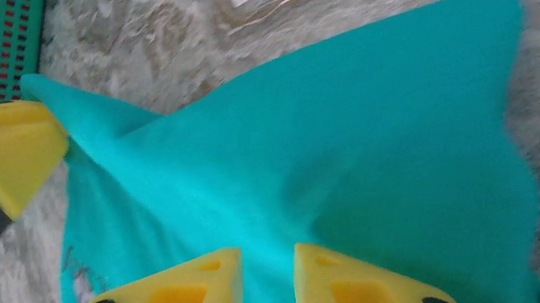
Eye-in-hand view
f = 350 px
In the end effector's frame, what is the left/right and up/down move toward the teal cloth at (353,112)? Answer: It's 1.2 in right and 1.0 in up.
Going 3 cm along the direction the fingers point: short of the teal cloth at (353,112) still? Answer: yes
